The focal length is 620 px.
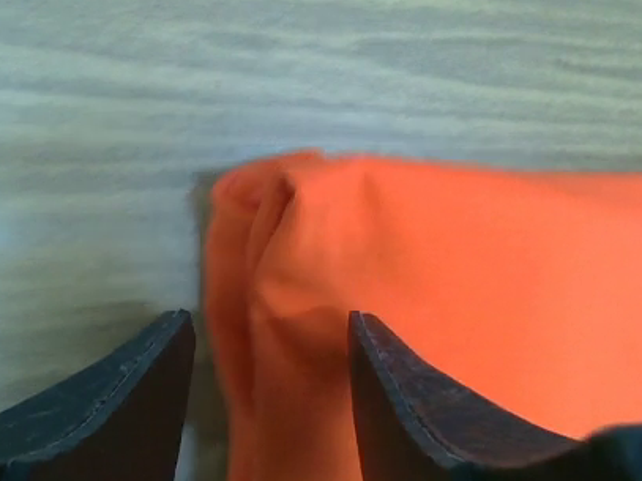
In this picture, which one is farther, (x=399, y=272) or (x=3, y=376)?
(x=399, y=272)

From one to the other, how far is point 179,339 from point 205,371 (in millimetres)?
28

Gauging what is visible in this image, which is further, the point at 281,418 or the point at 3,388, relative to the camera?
the point at 281,418

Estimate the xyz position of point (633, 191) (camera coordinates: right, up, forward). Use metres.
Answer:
(0.103, 0.016, 0.207)

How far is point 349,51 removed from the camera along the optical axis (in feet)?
0.580

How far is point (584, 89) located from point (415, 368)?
14.0 centimetres

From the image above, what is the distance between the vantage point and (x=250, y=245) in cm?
15.4

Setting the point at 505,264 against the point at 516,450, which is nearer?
the point at 516,450

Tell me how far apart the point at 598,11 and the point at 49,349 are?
0.203m

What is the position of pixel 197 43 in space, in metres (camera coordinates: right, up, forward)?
(-0.032, 0.051, 0.159)

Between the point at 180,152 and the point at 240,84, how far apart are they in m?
0.025

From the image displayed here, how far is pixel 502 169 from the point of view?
20.0 cm

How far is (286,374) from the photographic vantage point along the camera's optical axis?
155 mm

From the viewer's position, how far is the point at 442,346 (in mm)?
116

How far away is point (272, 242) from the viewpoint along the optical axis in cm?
15.1

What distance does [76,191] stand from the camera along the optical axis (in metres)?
0.148

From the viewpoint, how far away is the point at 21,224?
143mm

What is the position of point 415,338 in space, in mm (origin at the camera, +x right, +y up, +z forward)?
(26, -27, 172)

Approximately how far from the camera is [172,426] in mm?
138

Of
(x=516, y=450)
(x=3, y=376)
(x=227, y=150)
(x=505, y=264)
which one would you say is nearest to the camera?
(x=516, y=450)

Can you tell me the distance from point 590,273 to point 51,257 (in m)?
0.159

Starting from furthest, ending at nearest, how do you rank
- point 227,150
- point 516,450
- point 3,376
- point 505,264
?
point 505,264
point 227,150
point 3,376
point 516,450

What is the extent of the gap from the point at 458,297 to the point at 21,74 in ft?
0.419
